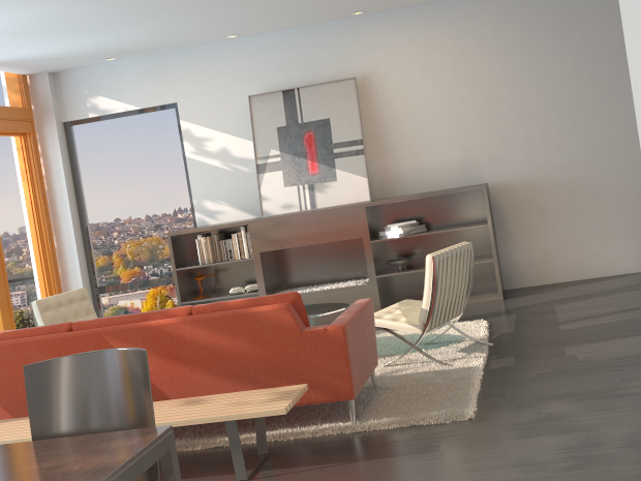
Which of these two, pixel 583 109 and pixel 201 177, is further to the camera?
pixel 201 177

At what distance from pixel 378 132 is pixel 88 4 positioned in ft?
11.7

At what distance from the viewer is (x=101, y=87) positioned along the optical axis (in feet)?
34.5

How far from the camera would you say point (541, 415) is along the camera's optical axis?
16.5ft

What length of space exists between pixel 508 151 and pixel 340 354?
5.01 m

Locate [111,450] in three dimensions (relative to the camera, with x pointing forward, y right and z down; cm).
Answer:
(300, -66, 67)

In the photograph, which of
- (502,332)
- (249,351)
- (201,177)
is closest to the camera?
(249,351)

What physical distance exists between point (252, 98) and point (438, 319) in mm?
4279

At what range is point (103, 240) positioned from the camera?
10.8 meters

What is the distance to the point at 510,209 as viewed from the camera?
9661mm

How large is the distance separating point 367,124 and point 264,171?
1.23m

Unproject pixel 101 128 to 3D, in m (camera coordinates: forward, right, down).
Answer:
(10.63, -2.50, -1.29)

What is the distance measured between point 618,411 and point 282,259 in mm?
5149

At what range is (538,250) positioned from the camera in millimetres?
9640

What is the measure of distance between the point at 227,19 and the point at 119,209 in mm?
2906

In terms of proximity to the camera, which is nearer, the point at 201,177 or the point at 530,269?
the point at 530,269

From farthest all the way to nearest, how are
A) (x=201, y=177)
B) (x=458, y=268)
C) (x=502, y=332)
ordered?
(x=201, y=177) → (x=502, y=332) → (x=458, y=268)

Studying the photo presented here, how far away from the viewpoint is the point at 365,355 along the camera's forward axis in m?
5.74

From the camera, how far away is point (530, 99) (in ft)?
31.2

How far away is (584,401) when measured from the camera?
513 centimetres

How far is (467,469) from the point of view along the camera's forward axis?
4369mm

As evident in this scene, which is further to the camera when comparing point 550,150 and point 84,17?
point 550,150

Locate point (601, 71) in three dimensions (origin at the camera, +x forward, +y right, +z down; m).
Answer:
(9.32, 2.92, -1.75)
